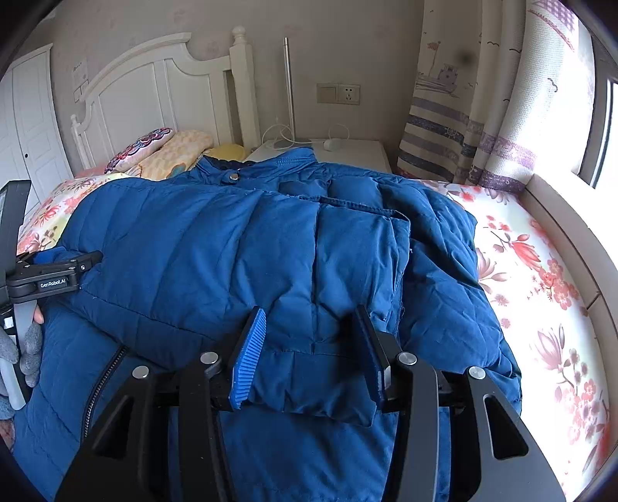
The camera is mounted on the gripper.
- pixel (333, 104) distance from lens: 82 centimeters
- pixel (278, 421) distance from lens: 10 centimeters
- pixel (206, 66) distance from lens: 70 centimeters
- the blue padded jacket located at (240, 247) distance from lens: 14 centimeters
- pixel (340, 416) distance from lens: 9 centimeters
- pixel (438, 107) distance from lens: 50 centimeters
- depth of pixel (415, 206): 17 centimeters
- est. distance pixel (415, 206) to pixel (278, 421): 17 centimeters
